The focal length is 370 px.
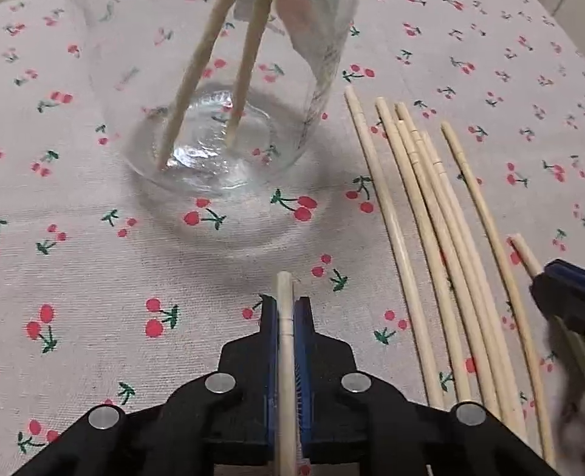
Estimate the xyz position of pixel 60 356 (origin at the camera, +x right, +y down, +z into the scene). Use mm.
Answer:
(-82, 44, 111)

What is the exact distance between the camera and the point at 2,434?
0.305 feet

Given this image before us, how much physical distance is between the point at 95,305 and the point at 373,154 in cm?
13.1

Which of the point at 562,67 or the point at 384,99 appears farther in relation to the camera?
the point at 562,67

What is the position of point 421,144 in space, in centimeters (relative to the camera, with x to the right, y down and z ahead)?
(6.2, -4.4, 16.8)

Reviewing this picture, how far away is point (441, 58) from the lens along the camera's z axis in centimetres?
20.1

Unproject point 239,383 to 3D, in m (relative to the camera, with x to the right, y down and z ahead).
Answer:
(-0.012, 0.033, 0.081)

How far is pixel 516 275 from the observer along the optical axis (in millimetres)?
151

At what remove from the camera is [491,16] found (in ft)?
0.766

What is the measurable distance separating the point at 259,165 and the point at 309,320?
6.7cm

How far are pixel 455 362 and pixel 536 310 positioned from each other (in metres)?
0.054

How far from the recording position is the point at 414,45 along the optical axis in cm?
20.1

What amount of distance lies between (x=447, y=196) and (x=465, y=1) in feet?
0.651

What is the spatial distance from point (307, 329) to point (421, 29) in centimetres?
21.0

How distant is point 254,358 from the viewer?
92 mm

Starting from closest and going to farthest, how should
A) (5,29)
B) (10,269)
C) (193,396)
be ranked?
(193,396), (10,269), (5,29)

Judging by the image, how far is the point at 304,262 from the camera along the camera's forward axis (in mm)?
140

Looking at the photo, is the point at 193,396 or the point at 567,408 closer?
the point at 193,396

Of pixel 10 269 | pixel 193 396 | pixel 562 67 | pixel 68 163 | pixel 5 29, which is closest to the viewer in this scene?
pixel 193 396

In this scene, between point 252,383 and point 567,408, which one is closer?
point 252,383

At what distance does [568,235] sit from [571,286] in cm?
5.2

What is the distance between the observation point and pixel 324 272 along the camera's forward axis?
14.0cm

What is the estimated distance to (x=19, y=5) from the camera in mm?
174
